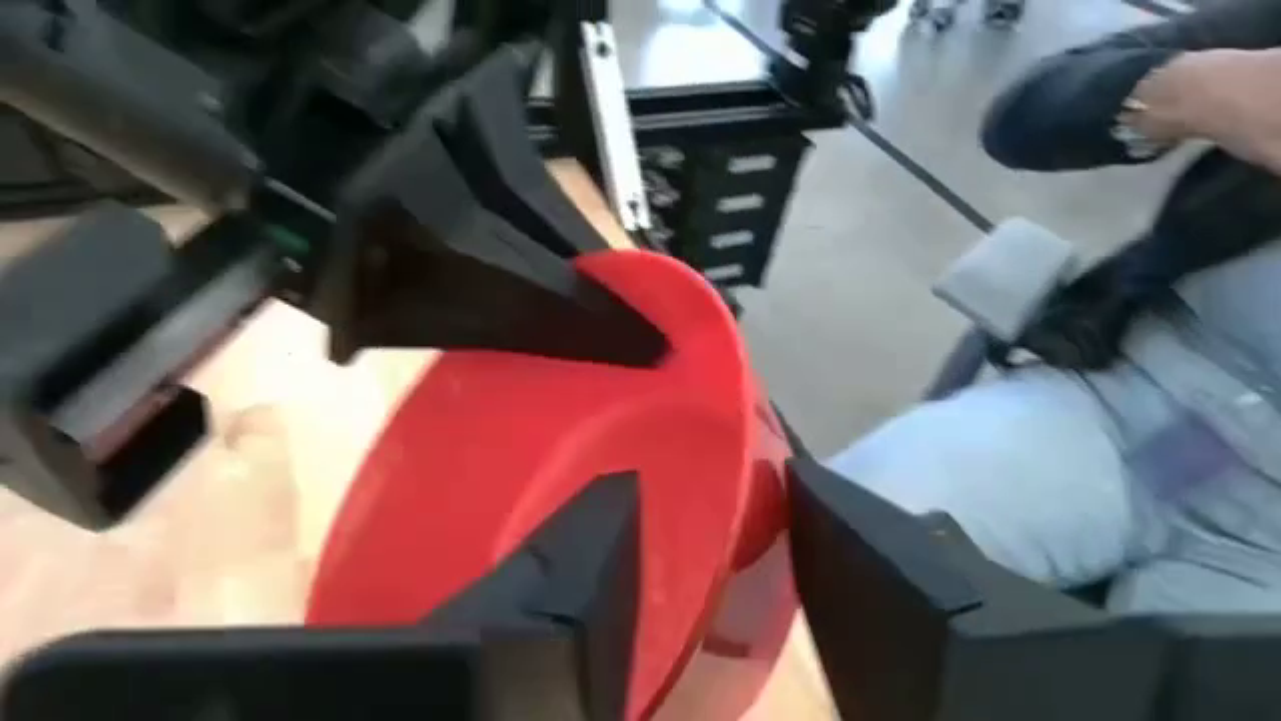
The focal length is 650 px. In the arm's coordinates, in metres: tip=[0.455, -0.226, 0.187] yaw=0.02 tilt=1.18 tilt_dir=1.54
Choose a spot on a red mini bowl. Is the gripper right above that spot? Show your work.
Red mini bowl: pixel (513, 423)
Where the gripper would land: (670, 597)
Error right in the picture ≈ -0.041 m
Error up in the picture ≈ 0.052 m
Picture right, in the arm's axes = (cos(yaw), sin(yaw)) = (cos(0.02), sin(0.02)) = (1.000, 0.020)
Picture up, in the arm's axes = (-sin(yaw), cos(yaw)) = (-0.020, 1.000)
Move = error right × picture right + error up × picture up = -0.041 × (1.000, 0.020) + 0.052 × (-0.020, 1.000) = (-0.042, 0.051) m
Goal = tip + move = (0.455, -0.226) + (-0.042, 0.051) = (0.413, -0.175) m
Length of the move = √((-0.042)² + 0.051²) = 0.066 m
Lined up (within 0.02 m)? 0.066 ≥ 0.02, so no
